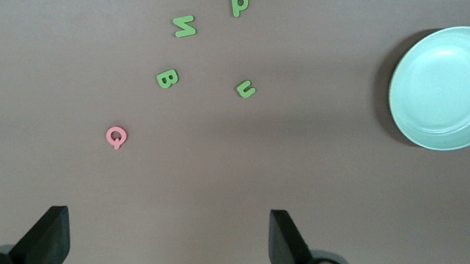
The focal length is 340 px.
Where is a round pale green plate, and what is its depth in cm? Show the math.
Position in the image: (429, 84)
Edges: (429, 35), (429, 148)
Span in the image = 148 - 35 = 113 px
Real span ~ 18.4 cm
Depth = focal length * real span / span in the image = 340 * 18.4 / 113 = 55.4 cm
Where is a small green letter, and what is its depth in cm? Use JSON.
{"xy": [239, 1], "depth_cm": 53.3}
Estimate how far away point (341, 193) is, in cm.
59.8
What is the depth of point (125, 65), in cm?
55.3
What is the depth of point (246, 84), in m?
0.553
